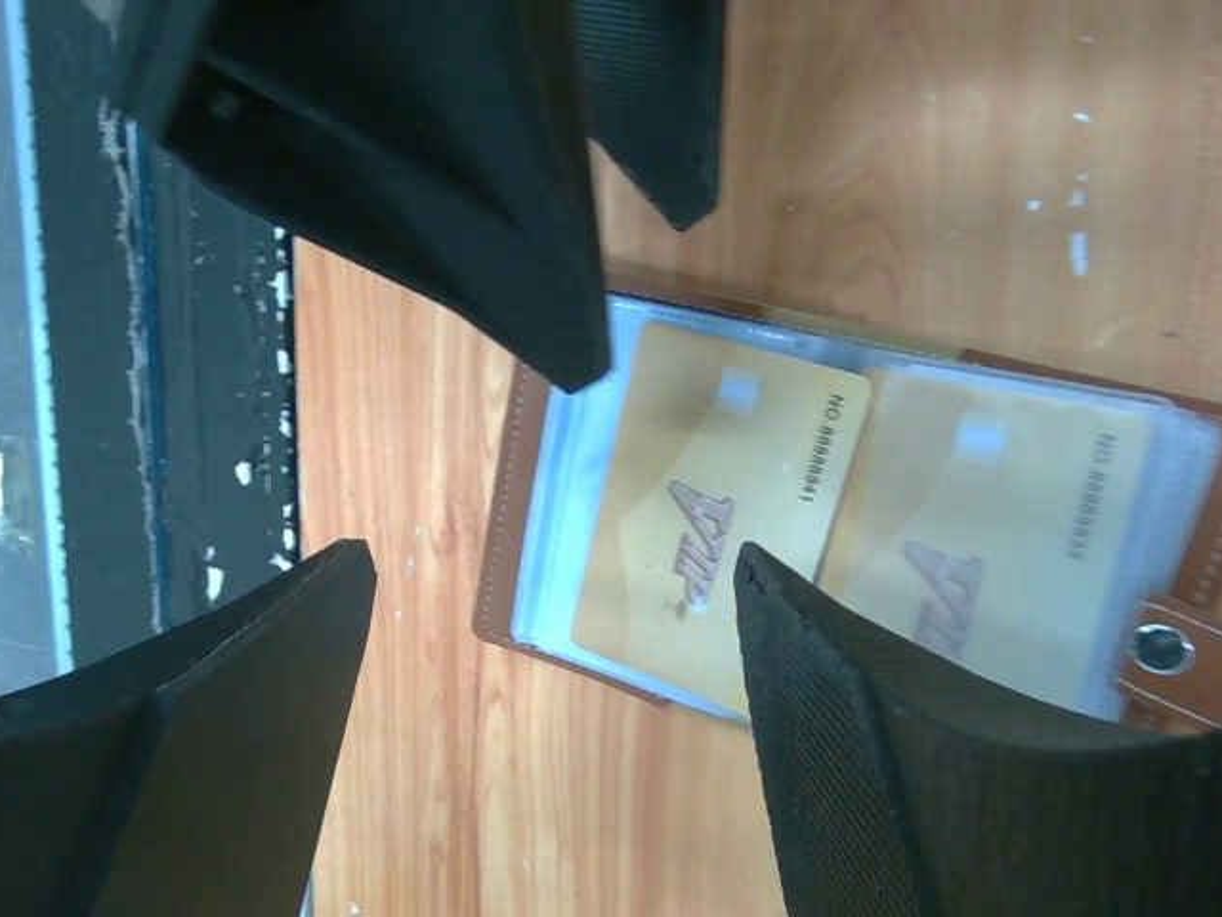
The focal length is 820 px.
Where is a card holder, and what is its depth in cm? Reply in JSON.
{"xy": [1217, 459], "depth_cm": 15.8}
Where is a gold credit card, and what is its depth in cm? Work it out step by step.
Pixel: (737, 428)
Opposite edges: (669, 683), (759, 349)
Apparent size = √((759 − 669)² + (683 − 349)²) = 346 px
Actual size ≈ 8.3 cm
Distance from the camera = focal length × actual size ÷ apparent size = 820 × 8.3 ÷ 346 = 19.7 cm
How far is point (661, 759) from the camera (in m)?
0.221
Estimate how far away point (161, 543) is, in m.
0.295
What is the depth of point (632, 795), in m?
0.226
